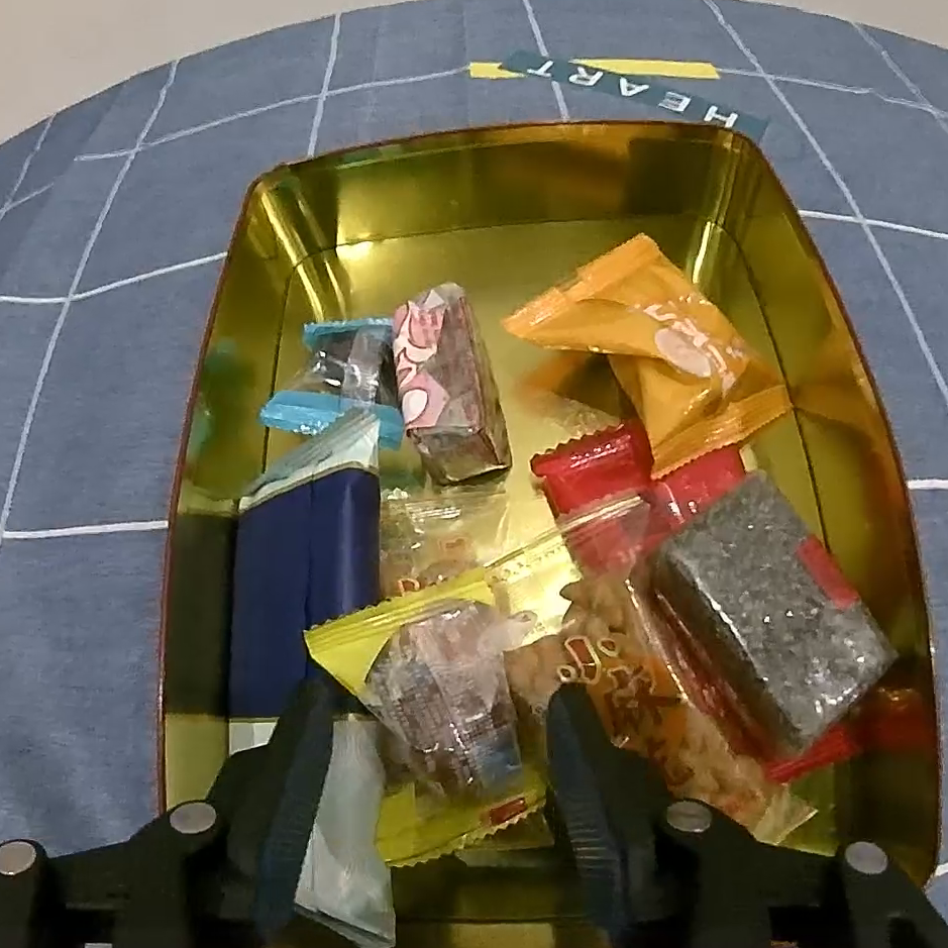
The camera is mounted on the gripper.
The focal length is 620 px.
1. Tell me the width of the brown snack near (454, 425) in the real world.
26 mm
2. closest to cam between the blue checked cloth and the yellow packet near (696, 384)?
the yellow packet
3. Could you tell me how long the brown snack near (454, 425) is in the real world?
55 mm
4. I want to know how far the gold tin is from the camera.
209 mm
